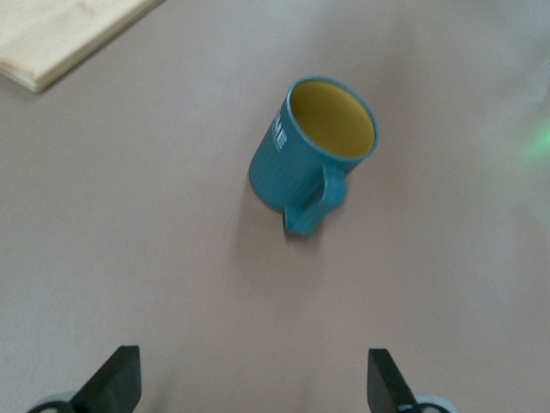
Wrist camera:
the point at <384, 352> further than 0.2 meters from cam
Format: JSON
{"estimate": false}
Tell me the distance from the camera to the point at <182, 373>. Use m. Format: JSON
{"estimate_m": 0.260}
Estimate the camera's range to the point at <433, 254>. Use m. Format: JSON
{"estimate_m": 0.407}
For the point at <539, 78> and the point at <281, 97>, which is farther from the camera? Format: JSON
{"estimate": "point at <539, 78>"}
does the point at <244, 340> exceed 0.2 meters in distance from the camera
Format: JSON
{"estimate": true}
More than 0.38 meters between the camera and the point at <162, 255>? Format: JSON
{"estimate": false}
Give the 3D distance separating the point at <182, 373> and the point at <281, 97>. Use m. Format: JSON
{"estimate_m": 0.298}
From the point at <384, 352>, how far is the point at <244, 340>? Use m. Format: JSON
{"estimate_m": 0.163}
